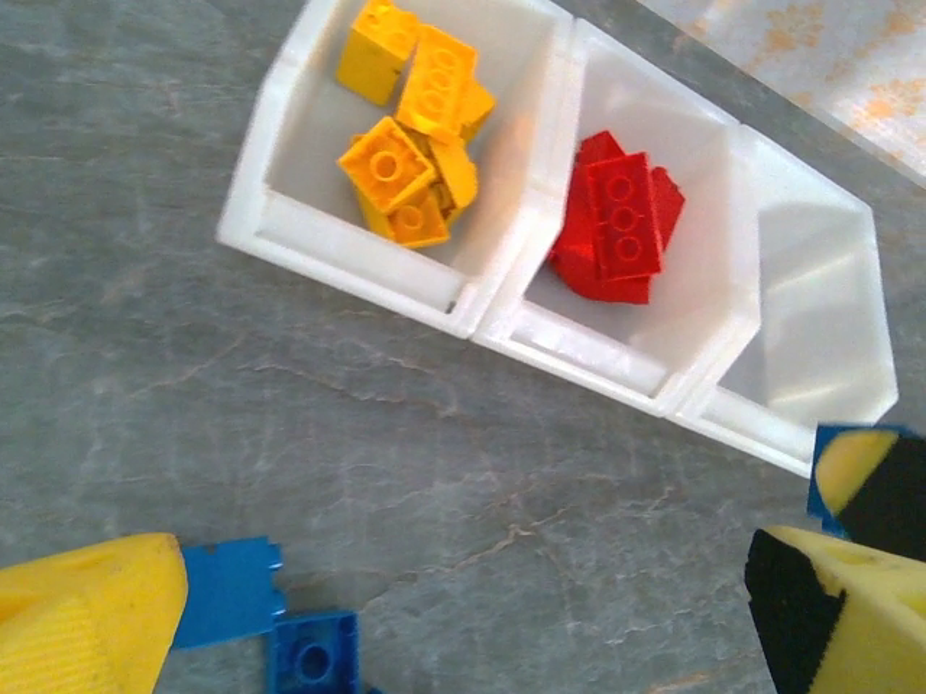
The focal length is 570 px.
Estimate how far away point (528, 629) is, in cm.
26.7
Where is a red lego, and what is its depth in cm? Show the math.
Pixel: (628, 245)
Edges: (618, 159), (632, 276)
Span in pixels = √((632 − 618)² + (276 − 159)²) = 118 px
Physical span ≈ 6.4 cm
Depth = focal length × physical span ÷ span in pixels = 570 × 6.4 ÷ 118 = 30.9 cm
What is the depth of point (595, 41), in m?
0.304
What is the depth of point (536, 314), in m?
0.270
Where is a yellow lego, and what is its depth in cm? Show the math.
Pixel: (384, 32)
Edges: (349, 36), (405, 63)
Span in pixels = √((405 − 349)² + (63 − 36)²) = 62 px
Physical span ≈ 3.1 cm
Depth = focal length × physical span ÷ span in pixels = 570 × 3.1 ÷ 62 = 28.5 cm
